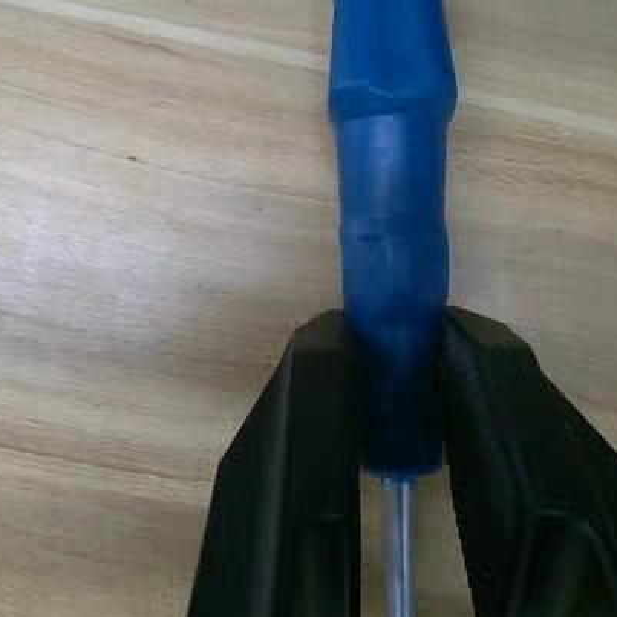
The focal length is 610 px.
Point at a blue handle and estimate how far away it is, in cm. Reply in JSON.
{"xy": [394, 84], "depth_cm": 9.3}
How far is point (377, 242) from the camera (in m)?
0.093
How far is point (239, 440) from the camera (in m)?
0.069
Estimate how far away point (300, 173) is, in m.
0.110
